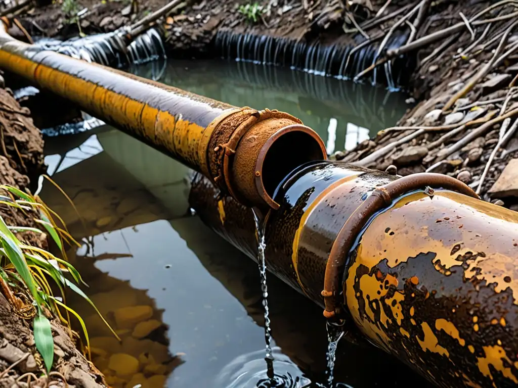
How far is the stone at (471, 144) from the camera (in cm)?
307.4
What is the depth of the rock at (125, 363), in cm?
219.7
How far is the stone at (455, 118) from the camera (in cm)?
353.9
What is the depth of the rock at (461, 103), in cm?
377.0
